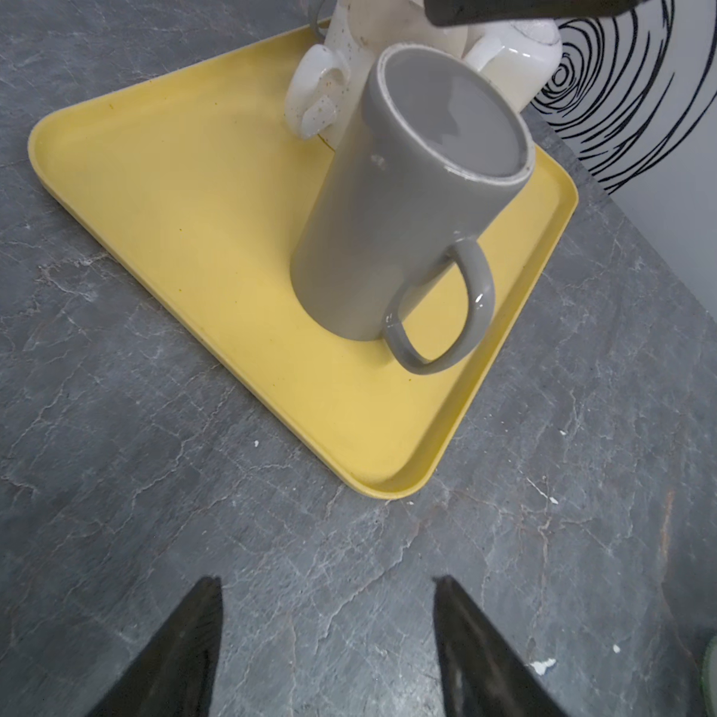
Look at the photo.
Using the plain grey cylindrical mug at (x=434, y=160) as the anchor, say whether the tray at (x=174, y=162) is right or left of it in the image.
left

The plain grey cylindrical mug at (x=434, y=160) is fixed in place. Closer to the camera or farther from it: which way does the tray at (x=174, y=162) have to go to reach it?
closer

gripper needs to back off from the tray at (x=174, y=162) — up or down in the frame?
down

